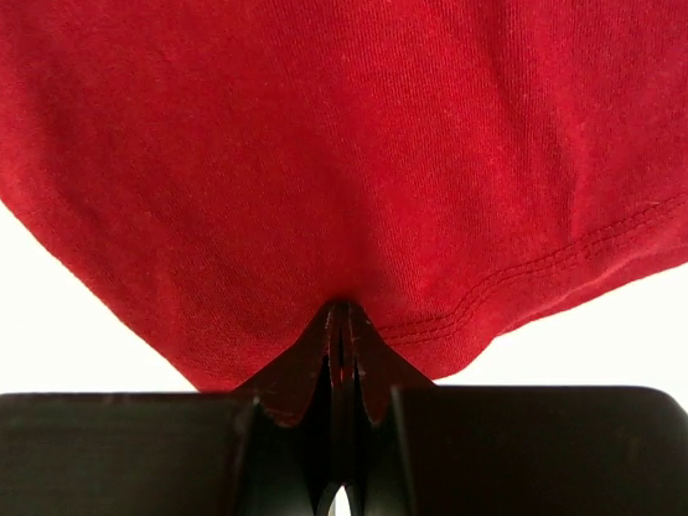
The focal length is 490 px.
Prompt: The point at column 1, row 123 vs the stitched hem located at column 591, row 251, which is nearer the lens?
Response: point at column 1, row 123

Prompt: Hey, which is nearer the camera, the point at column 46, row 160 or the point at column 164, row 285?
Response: point at column 46, row 160

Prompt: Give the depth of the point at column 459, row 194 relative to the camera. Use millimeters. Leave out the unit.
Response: 123

